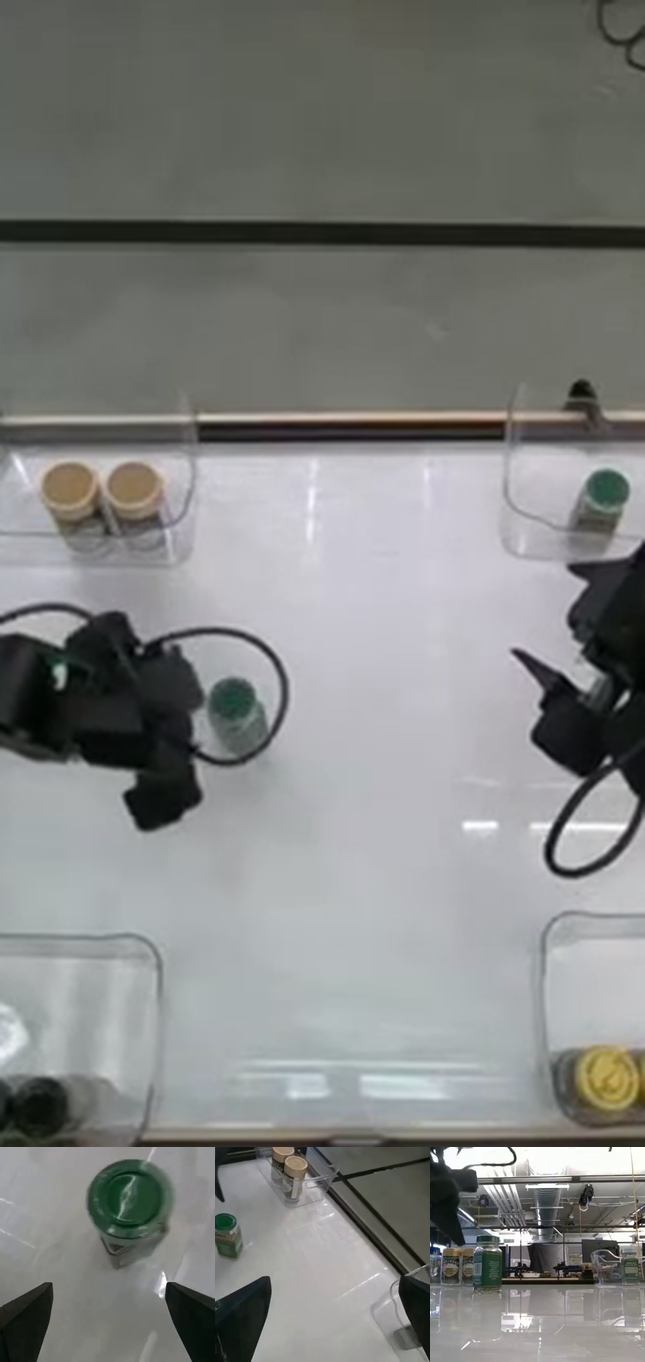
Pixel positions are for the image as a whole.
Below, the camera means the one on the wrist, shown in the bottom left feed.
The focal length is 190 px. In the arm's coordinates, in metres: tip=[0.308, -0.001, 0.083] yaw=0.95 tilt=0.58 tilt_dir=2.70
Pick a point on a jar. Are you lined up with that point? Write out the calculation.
Jar: pixel (129, 1200)
Where the gripper would land: (112, 1294)
Gap right in the picture ≈ 0.012 m
Gap up in the picture ≈ 0.044 m
Picture right, in the arm's axes = (cos(yaw), sin(yaw)) = (cos(0.95), sin(0.95)) = (0.582, 0.813)
Picture up, in the arm's axes = (-sin(yaw), cos(yaw)) = (-0.813, 0.582)
Move = gap right · picture right + gap up · picture up = 0.012 · (0.582, 0.813) + 0.044 · (-0.813, 0.582) = (-0.029, 0.035) m
Goal = tip + move = (0.308, -0.001) + (-0.029, 0.035) = (0.279, 0.034) m
Distance to move = √((-0.029)² + 0.035²) = 0.045 m
Lined up (within 0.02 m)? 0.045 ≥ 0.02, so no
